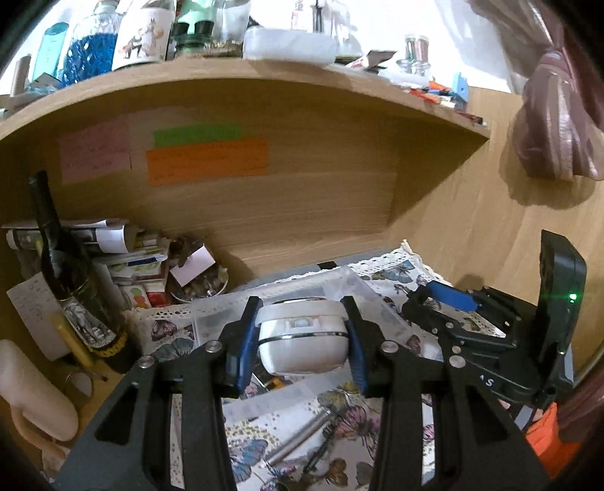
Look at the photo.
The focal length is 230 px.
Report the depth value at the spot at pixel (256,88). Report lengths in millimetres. ~172 mm
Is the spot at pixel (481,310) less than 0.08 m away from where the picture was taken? No
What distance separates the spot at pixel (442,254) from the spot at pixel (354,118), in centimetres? ~33 cm
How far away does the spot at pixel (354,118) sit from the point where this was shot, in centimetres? ~40 cm
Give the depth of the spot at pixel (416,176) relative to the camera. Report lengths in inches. ~18 in
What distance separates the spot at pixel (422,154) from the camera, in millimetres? ~430 mm
